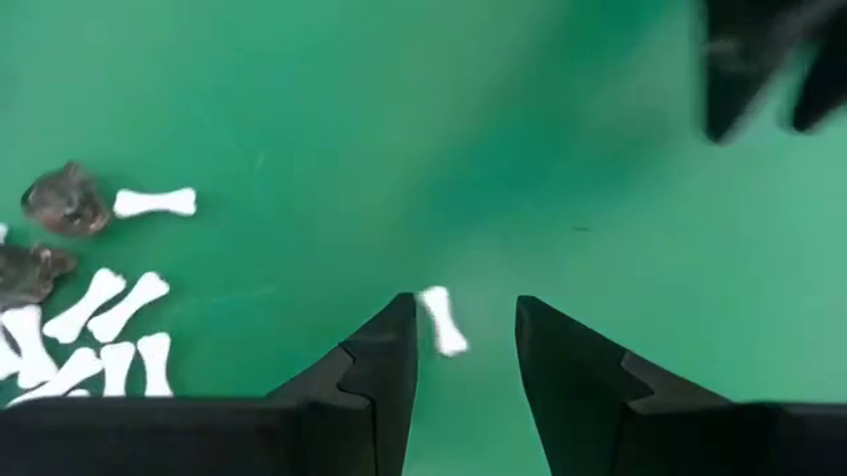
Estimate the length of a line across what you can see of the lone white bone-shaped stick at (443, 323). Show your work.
Actual span ≈ 2.7 cm
Edge pixels: (430, 287), (455, 355)
Span in pixels = √((455 − 430)² + (355 − 287)²) = 72 px
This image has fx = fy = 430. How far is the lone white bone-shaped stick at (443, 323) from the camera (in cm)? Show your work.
Distance from the camera = focal length × actual span ÷ span in pixels = 430 × 2.7 ÷ 72 = 16.1 cm
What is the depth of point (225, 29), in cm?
17.6
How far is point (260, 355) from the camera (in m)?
0.148
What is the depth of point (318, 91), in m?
0.177
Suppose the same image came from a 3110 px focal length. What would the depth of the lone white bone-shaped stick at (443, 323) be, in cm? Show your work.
Distance from the camera = focal length × actual span ÷ span in pixels = 3110 × 2.7 ÷ 72 = 116.6 cm
